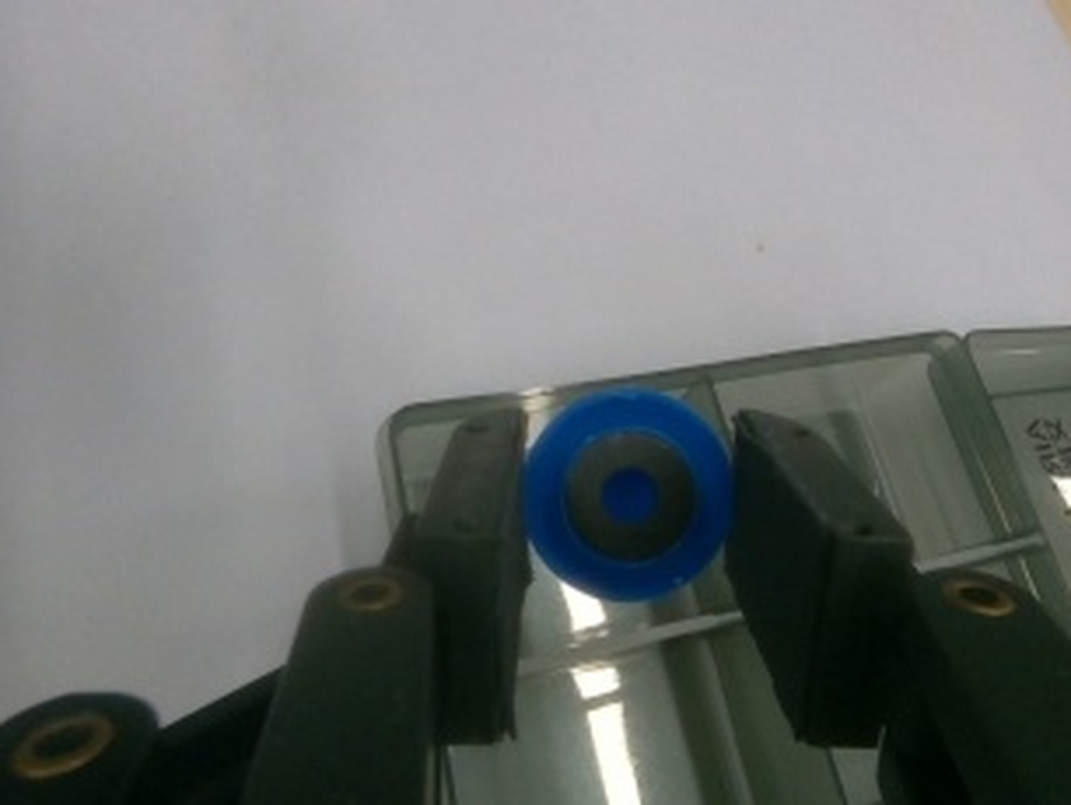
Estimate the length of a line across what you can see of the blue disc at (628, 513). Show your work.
Physical size ≈ 2.4 cm
Opposite edges: (628, 390), (628, 600)
Size in pixels = 600 - 390 = 210 px
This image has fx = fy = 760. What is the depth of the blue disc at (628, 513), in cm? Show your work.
Depth = focal length · physical size / size in pixels = 760 · 2.4 / 210 = 8.7 cm
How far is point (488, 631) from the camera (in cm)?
7.1
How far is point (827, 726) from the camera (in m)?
0.07
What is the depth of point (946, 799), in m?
0.06
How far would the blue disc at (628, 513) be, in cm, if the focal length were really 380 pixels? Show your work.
Depth = focal length · physical size / size in pixels = 380 · 2.4 / 210 = 4.3 cm
